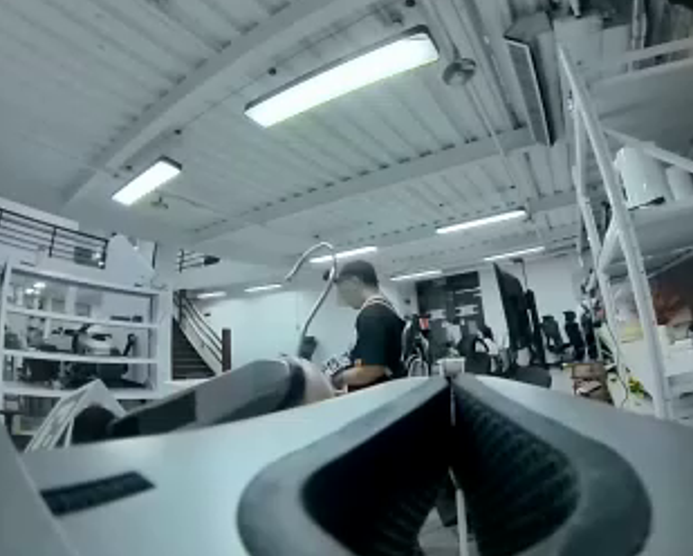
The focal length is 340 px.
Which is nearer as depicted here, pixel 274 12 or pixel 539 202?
pixel 274 12

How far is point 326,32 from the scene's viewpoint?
67.70 inches

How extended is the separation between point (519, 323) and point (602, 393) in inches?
50.23

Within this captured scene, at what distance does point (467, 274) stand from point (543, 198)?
4.881 ft

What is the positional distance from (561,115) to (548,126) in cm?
13.7

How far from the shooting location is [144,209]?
165.37 inches

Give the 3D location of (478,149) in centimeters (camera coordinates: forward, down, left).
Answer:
(285.5, -120.9, -120.9)

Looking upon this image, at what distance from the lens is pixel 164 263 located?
16.348 feet

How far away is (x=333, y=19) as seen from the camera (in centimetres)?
142.2

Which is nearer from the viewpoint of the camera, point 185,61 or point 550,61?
point 550,61

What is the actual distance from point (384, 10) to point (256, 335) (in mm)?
4715

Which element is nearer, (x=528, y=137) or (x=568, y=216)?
(x=528, y=137)

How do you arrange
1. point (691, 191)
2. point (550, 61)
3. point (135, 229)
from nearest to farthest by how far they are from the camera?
point (691, 191) < point (550, 61) < point (135, 229)

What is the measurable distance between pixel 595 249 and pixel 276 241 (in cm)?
438.5

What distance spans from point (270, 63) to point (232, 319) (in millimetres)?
4400

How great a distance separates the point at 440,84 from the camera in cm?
210.4

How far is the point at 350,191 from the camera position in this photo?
3709 mm

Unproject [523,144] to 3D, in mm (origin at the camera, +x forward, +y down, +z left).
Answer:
(2589, -1189, -1555)

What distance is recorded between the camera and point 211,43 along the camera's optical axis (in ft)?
5.984

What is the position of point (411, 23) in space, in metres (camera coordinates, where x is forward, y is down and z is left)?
(1.594, -1.451, -0.295)

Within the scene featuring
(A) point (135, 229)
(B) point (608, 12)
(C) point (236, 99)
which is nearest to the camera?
(B) point (608, 12)

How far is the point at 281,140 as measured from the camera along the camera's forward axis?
2930mm

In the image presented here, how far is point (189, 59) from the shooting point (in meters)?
1.958
